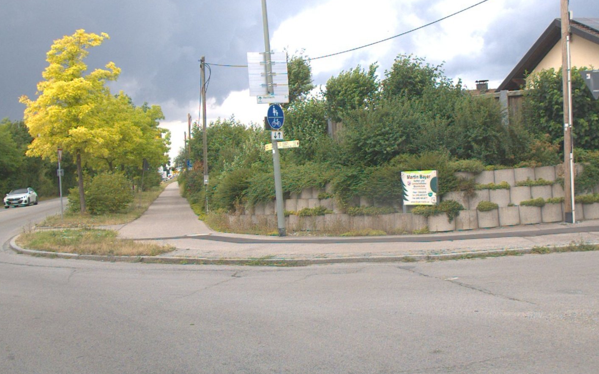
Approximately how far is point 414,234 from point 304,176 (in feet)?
17.0

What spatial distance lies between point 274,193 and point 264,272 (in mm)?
7693

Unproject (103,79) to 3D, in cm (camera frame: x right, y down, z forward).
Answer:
(-828, -431, 2891)

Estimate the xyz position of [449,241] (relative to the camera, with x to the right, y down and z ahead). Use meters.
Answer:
(2.77, 0.97, 12.64)

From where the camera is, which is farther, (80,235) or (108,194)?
(108,194)

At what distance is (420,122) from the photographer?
16158 millimetres

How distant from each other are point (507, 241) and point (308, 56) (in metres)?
12.8

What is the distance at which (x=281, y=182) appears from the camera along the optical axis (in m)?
18.9

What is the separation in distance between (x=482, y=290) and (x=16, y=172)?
72.4 meters

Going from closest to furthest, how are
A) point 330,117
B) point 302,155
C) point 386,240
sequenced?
point 386,240 → point 330,117 → point 302,155

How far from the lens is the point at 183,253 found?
13.7 m

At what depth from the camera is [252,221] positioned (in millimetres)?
19687

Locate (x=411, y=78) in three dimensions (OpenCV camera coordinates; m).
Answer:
(2.91, -2.68, 17.61)

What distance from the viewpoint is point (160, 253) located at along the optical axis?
553 inches

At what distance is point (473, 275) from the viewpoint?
31.1ft

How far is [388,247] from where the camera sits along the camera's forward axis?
40.9 ft

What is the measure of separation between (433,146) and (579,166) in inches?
129

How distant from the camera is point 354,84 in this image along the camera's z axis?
18454mm

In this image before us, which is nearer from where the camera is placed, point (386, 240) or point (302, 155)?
point (386, 240)

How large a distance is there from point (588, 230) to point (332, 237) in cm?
510

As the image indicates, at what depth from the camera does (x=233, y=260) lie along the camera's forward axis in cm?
1293

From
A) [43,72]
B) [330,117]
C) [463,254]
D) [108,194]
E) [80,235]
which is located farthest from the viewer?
[108,194]

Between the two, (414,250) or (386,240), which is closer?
(414,250)
